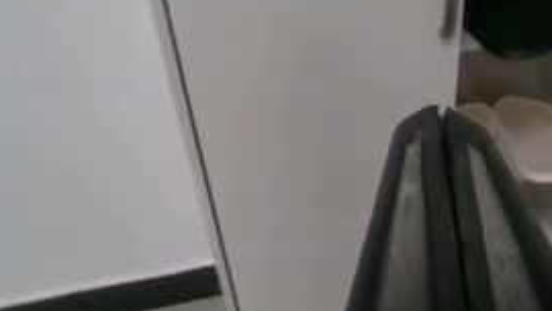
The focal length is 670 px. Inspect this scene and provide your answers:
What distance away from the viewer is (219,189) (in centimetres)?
65.0

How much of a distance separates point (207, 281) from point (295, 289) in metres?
0.41

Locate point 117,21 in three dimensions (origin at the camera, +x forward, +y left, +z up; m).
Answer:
(0.849, 0.186, 0.161)

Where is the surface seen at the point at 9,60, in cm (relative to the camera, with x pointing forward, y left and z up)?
(86.4, 31.3, 11.4)

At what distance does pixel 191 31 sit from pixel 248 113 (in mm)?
93

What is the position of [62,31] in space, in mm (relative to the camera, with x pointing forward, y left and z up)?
(848, 248, 147)

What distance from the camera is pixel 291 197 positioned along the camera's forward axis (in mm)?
676

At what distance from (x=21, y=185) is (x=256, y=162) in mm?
479

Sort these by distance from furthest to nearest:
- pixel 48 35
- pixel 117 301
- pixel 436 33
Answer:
1. pixel 117 301
2. pixel 48 35
3. pixel 436 33

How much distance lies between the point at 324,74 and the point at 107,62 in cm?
38.7

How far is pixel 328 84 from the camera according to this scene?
1.953 feet

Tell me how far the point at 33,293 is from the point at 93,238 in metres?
0.15

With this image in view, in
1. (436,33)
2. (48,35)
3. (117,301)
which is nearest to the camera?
(436,33)

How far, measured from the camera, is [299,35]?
559mm

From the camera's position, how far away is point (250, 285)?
2.459 ft

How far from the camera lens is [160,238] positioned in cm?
109.3

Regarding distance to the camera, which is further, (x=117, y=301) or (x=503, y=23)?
(x=117, y=301)

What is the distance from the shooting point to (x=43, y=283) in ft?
3.65

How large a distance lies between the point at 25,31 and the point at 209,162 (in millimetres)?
349

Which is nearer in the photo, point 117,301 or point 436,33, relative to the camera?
point 436,33

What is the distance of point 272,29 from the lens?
0.55 metres

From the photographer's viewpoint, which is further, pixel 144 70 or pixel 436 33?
pixel 144 70

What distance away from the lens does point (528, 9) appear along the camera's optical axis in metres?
0.69
